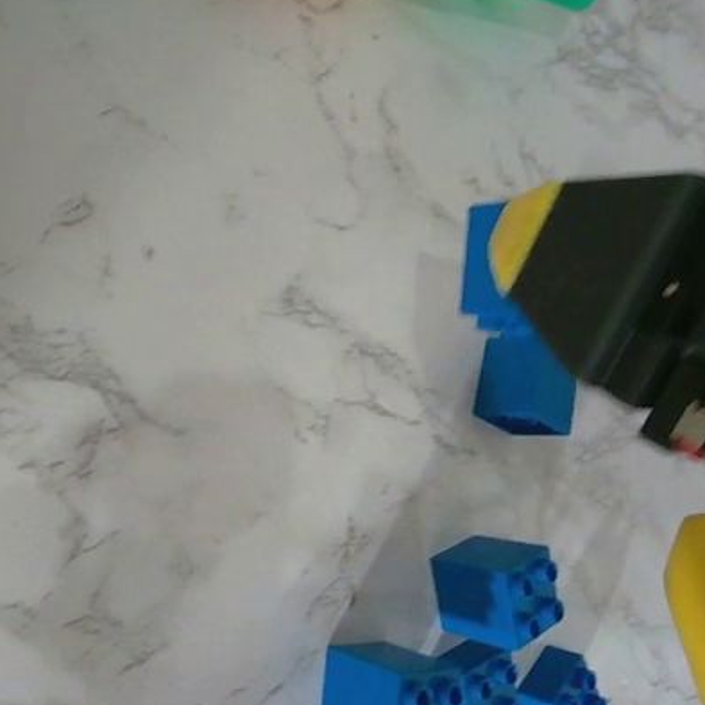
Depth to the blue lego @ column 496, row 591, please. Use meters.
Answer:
0.271 meters
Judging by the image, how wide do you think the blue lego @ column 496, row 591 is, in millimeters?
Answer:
48 millimeters
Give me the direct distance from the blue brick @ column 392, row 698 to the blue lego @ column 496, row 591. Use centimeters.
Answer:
6.5 centimeters
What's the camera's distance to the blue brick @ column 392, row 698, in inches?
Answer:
9.0 inches
